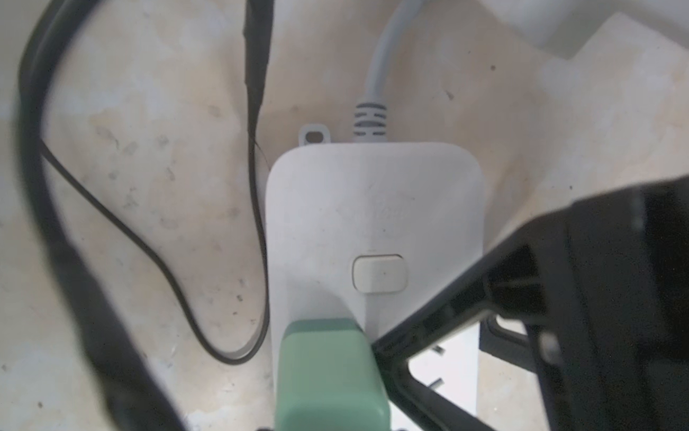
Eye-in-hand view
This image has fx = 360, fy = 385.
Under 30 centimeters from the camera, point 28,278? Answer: Yes
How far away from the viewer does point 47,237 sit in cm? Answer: 11.8
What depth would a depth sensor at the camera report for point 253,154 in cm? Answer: 12.9
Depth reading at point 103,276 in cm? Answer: 12.4
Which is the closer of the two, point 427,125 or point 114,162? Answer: point 114,162
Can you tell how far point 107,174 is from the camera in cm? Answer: 12.0
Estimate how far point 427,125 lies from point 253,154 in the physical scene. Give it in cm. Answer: 6.7
